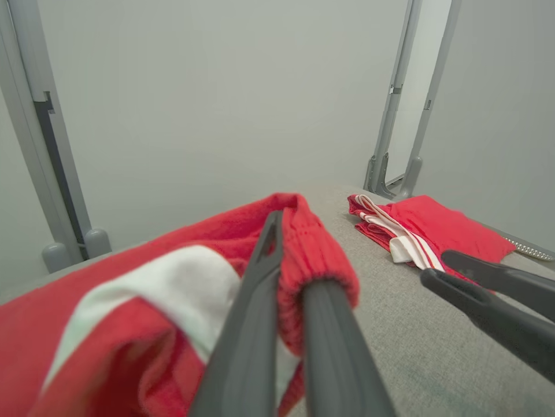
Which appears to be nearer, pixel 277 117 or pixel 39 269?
pixel 39 269

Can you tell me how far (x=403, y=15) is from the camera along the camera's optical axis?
0.797 meters

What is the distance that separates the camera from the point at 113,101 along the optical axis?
19.93 inches

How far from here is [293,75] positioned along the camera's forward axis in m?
0.727

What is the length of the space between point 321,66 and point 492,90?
451 millimetres

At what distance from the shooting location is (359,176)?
113.5 cm

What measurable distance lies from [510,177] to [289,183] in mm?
605

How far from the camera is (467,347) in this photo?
0.232 meters

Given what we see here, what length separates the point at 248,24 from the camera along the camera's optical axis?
1.962 ft

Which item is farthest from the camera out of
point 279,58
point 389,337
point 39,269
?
point 279,58

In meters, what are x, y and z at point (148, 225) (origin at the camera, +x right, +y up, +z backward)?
(-0.282, -0.037, -0.645)

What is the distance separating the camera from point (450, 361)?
0.221 metres

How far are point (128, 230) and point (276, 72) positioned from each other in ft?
1.630

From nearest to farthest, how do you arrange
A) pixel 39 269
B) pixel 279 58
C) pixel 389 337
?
pixel 389 337
pixel 39 269
pixel 279 58

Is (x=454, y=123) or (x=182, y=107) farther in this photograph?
(x=454, y=123)

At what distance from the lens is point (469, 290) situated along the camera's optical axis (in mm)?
119

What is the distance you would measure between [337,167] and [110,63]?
2.409 feet

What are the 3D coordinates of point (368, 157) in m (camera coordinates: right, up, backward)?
(0.356, 0.198, -1.080)

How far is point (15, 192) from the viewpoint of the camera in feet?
1.535

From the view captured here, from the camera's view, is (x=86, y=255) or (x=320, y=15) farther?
(x=320, y=15)

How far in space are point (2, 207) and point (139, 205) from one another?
0.691ft

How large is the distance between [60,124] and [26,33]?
0.434 ft

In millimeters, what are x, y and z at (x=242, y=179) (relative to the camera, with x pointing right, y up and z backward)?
(-90, 78, -757)
